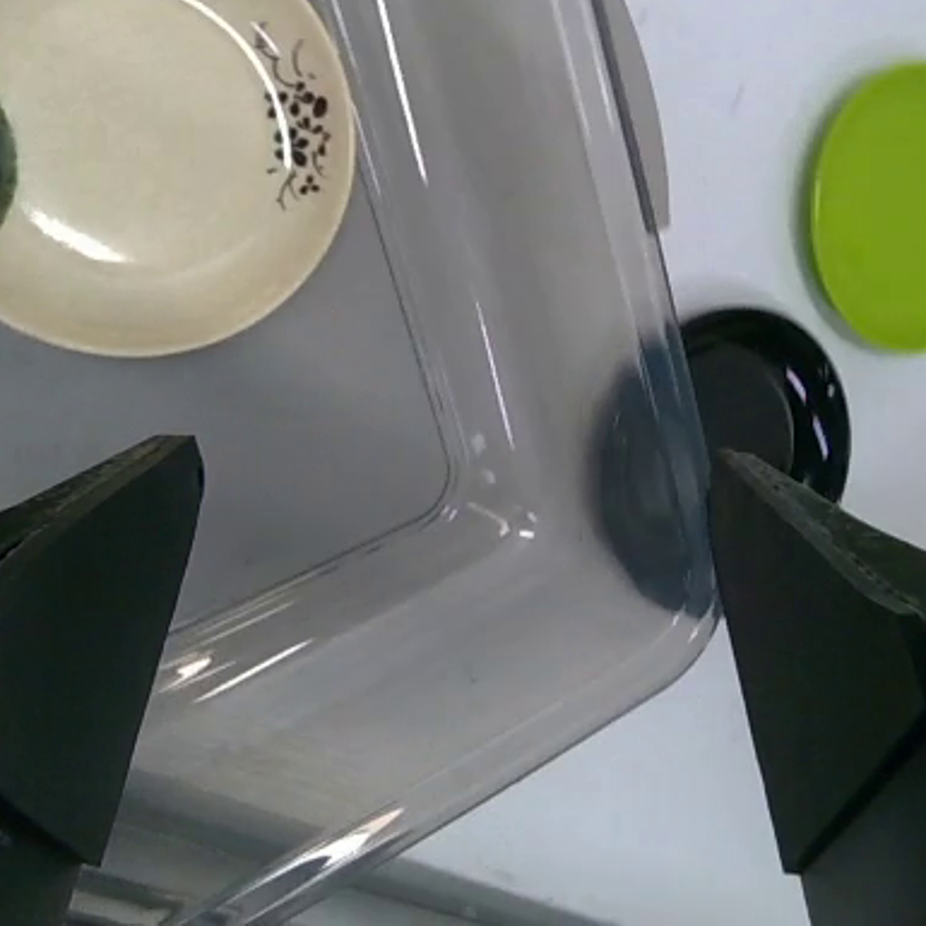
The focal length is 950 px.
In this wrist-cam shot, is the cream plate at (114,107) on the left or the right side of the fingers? left
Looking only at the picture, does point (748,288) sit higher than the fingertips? yes
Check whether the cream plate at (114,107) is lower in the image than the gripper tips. no
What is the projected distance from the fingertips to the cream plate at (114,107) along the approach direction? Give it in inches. 7.1
